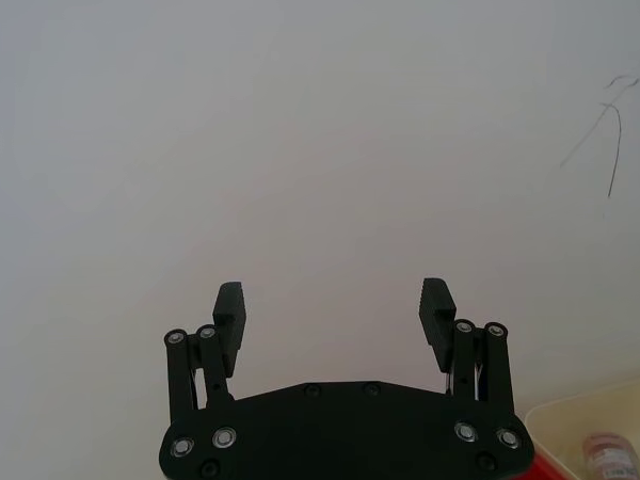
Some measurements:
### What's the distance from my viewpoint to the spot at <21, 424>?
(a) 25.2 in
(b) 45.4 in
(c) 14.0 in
(c) 14.0 in

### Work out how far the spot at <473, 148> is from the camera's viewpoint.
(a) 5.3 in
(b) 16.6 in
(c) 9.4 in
(b) 16.6 in

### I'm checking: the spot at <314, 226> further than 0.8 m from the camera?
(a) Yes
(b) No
(b) No

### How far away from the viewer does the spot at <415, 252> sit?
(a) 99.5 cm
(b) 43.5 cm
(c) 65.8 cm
(b) 43.5 cm

